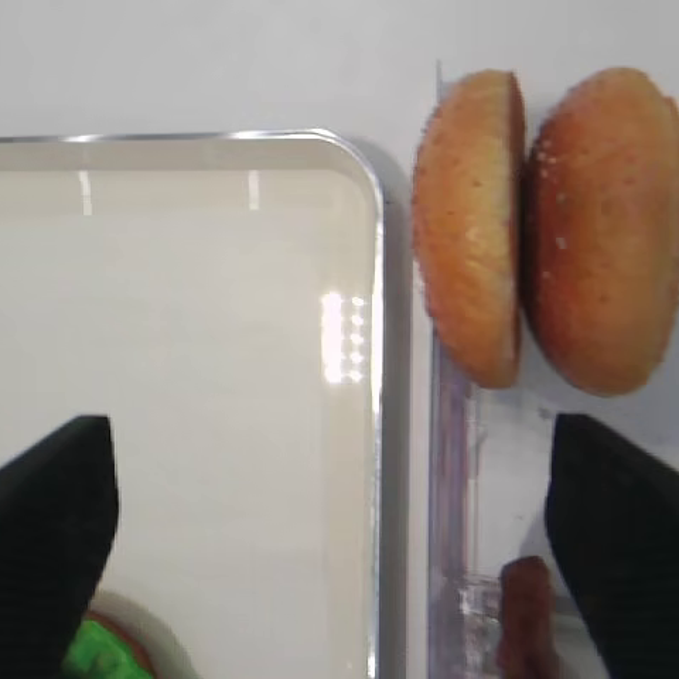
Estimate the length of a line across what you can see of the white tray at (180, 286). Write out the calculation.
Real span ≈ 20.1 cm
Opposite edges: (129, 137), (129, 600)
Span in pixels = 600 − 137 = 463 px
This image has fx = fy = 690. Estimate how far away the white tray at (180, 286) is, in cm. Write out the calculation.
Depth = focal length × real span ÷ span in pixels = 690 × 20.1 ÷ 463 = 30.0 cm
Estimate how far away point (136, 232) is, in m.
0.302
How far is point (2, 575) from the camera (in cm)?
8.4
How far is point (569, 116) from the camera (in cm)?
18.5
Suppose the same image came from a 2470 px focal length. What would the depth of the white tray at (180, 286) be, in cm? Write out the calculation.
Depth = focal length × real span ÷ span in pixels = 2470 × 20.1 ÷ 463 = 107.2 cm
